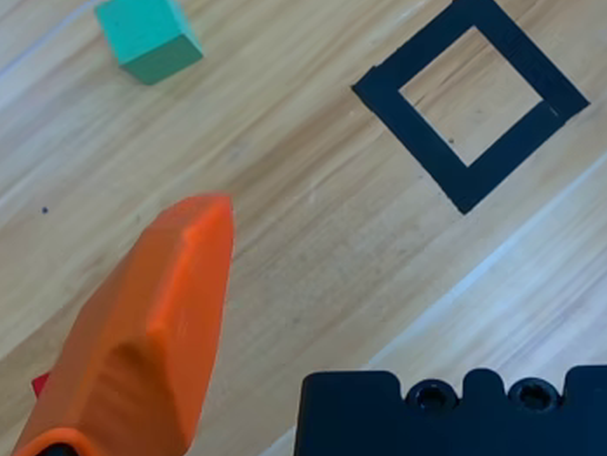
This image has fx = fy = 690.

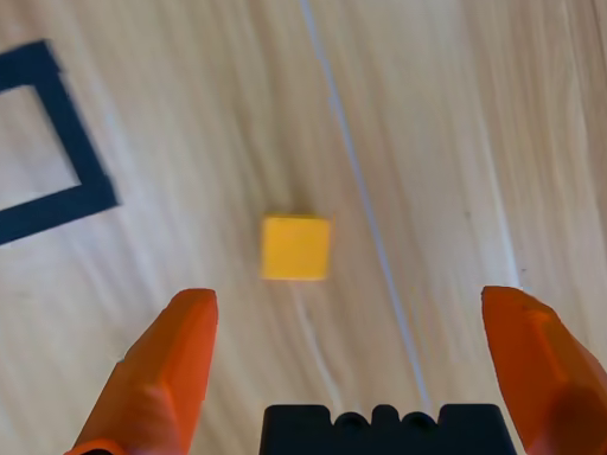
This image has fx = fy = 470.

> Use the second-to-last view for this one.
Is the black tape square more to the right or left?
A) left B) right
B) right
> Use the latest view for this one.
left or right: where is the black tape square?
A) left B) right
A) left
